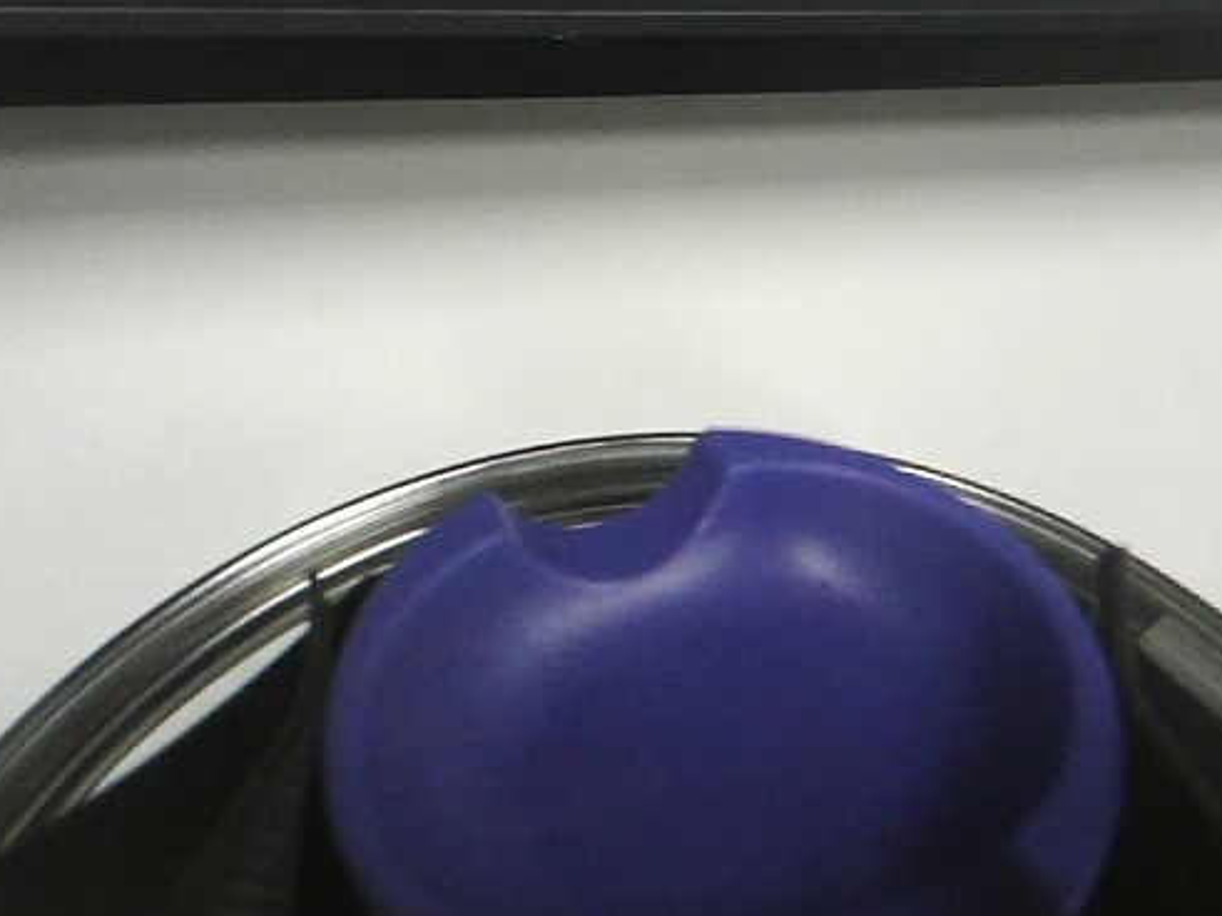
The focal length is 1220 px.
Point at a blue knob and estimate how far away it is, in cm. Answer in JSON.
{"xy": [785, 715], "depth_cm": 9.0}
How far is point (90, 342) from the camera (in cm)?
36.0
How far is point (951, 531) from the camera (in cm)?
9.6
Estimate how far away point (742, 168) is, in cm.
41.7
